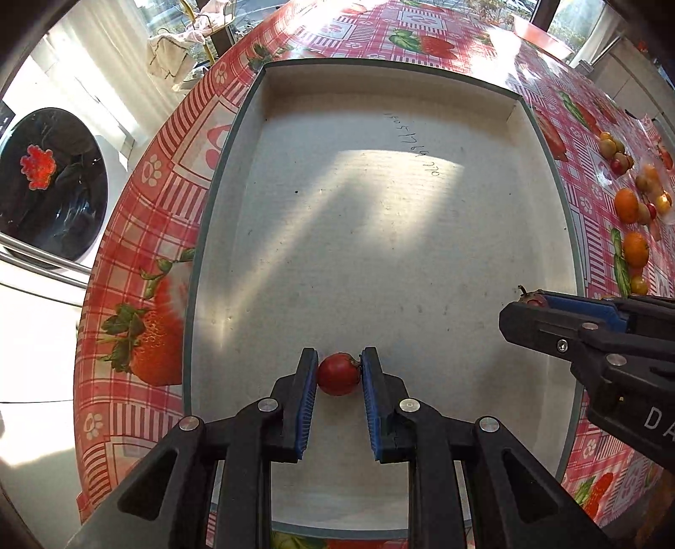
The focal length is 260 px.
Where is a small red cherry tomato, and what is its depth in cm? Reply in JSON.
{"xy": [338, 375], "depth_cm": 11.2}
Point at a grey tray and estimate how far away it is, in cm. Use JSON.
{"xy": [380, 211], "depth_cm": 14.6}
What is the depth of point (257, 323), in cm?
13.7
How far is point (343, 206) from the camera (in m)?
0.15
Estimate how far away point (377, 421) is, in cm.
7.5
